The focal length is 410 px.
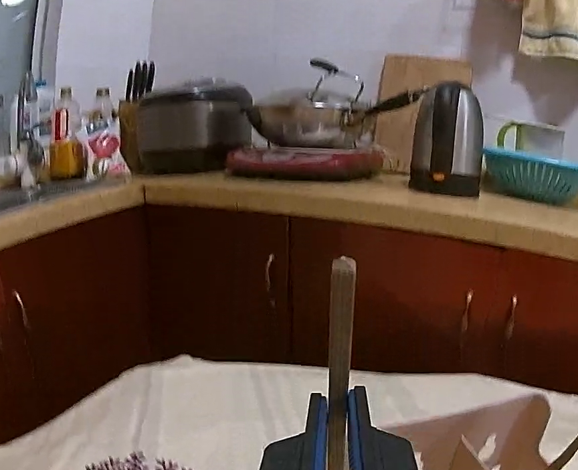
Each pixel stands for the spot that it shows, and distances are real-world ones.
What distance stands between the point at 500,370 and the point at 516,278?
170 mm

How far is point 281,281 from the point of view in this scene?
766 millimetres

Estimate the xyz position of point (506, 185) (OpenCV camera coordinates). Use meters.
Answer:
(0.492, -0.130, 0.845)

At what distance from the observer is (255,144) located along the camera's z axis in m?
1.060

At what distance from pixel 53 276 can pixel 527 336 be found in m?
0.846

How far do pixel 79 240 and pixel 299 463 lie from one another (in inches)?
30.16

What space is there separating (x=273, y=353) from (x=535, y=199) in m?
0.676

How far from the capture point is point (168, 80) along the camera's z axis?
1.474 m

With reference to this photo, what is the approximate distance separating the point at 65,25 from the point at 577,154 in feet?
5.402

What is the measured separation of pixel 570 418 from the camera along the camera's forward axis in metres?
0.391

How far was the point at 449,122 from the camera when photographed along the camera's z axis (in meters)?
0.709

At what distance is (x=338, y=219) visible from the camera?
0.680 metres

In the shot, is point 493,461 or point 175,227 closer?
point 493,461

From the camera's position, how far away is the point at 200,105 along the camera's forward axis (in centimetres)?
95.4

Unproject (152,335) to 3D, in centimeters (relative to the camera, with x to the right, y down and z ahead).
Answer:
(-33.8, 23.2, 94.2)

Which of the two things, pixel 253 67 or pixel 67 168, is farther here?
pixel 253 67

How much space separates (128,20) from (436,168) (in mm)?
1319

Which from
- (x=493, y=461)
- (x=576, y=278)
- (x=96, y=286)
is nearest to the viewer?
(x=493, y=461)

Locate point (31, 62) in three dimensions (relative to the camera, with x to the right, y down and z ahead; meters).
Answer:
(-0.920, -0.646, 1.156)

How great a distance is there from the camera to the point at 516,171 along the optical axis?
80.2cm

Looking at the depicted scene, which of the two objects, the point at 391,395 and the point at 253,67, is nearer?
the point at 391,395

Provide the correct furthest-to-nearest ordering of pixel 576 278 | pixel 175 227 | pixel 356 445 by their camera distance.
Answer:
pixel 175 227 → pixel 576 278 → pixel 356 445

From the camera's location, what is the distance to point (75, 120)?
3.458 ft
